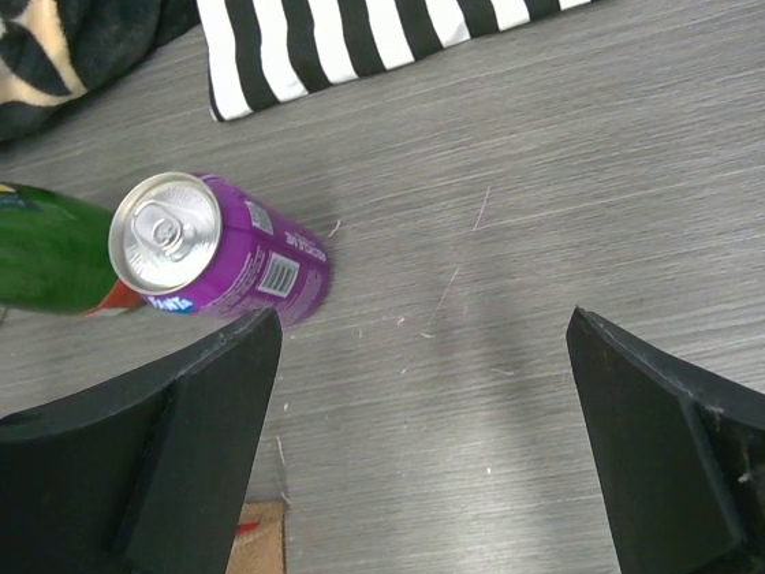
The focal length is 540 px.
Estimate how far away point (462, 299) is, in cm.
31.2
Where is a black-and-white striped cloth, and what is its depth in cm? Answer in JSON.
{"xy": [310, 6], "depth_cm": 36.3}
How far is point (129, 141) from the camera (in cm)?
38.2
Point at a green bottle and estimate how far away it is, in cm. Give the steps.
Position in the image: (56, 268)
Edge pixels: (71, 198), (71, 313)
Span in pixels = 313 - 198 = 115 px
Actual span: about 6.5 cm
Depth = focal length * actual span / span in pixels = 540 * 6.5 / 115 = 30.5 cm
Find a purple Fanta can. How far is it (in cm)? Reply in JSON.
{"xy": [196, 243], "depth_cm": 22.6}
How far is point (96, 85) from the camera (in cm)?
37.4
